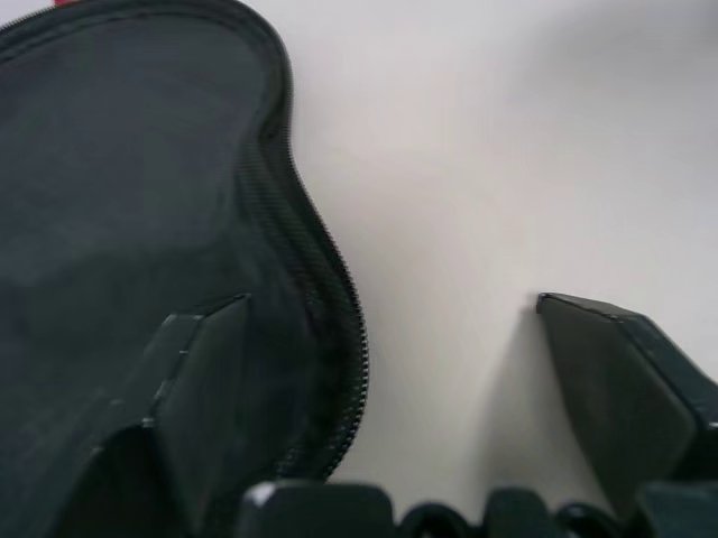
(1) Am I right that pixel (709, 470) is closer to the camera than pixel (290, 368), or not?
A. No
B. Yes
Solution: B.
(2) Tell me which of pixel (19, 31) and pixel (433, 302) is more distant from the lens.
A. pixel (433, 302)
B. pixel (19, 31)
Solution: B.
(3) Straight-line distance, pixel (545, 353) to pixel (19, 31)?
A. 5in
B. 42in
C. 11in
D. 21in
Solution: C.
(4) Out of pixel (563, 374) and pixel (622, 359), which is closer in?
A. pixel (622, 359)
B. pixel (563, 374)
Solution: A.
